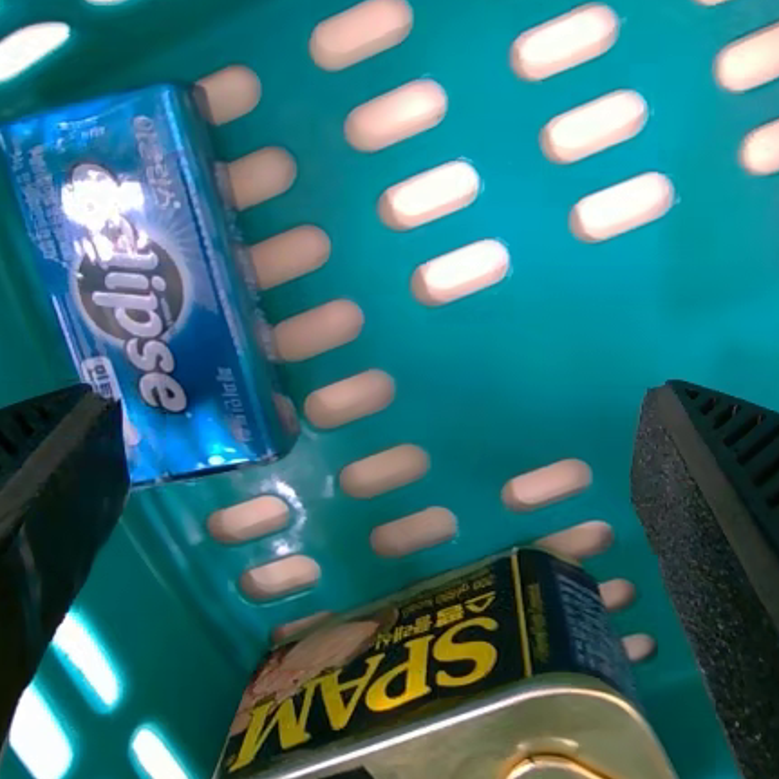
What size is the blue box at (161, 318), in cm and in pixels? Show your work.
Real size ≈ 7.6 cm
Opposite edges: (94, 100), (209, 472)
Size in the image = sqrt((209 - 94)^2 + (472 - 100)^2) = 389 px
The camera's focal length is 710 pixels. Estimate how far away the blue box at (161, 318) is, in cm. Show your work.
Depth = focal length * real size / size in the image = 710 * 7.6 / 389 = 13.9 cm
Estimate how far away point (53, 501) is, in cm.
9.2
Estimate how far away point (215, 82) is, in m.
0.144
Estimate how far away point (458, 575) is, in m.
0.170
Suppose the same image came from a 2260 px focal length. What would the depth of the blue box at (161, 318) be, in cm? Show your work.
Depth = focal length * real size / size in the image = 2260 * 7.6 / 389 = 44.2 cm
